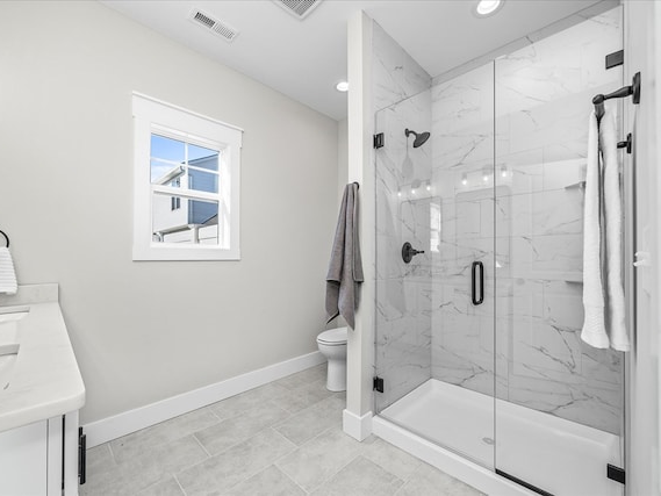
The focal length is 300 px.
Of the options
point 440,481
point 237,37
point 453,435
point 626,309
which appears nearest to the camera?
point 626,309

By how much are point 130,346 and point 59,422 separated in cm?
159

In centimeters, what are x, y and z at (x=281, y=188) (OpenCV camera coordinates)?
(-45, -55, 281)

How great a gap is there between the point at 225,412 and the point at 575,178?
2724 mm

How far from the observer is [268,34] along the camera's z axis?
2.12 m

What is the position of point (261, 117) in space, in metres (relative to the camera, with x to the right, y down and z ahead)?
(-0.60, -1.15, 2.68)

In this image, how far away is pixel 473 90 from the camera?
225 centimetres

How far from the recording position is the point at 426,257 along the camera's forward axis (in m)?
2.24

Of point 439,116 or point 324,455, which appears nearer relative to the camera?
point 324,455

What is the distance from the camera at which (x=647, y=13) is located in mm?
592

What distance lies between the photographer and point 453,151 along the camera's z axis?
7.18ft

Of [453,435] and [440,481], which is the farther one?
[453,435]

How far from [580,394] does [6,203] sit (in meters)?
3.38

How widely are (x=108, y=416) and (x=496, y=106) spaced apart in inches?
119

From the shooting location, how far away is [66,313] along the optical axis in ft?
5.65

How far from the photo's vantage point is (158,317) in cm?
207

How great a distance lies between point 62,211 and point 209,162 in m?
1.05

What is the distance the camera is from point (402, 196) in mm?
2138

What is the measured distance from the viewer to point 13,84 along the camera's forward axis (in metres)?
1.60

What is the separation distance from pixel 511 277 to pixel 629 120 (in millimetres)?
1063

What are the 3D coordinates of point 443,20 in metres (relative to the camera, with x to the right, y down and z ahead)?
(0.75, -1.51, 2.00)

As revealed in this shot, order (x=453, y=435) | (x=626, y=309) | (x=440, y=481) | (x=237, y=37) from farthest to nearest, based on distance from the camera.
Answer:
(x=237, y=37) > (x=453, y=435) > (x=440, y=481) > (x=626, y=309)

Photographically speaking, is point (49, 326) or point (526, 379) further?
point (526, 379)
